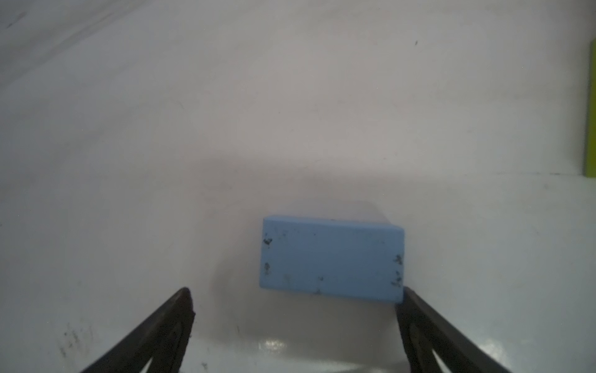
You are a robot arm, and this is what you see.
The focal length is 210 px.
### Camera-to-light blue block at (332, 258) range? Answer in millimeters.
89 millimetres.

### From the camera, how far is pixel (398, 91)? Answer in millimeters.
102 millimetres.

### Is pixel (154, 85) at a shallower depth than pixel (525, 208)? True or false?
False.

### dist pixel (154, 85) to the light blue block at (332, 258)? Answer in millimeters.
128 millimetres.

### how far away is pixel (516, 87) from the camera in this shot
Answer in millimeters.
97 millimetres.

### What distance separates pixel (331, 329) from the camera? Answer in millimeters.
101 millimetres.

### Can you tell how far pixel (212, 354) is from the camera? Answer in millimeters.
107 millimetres.

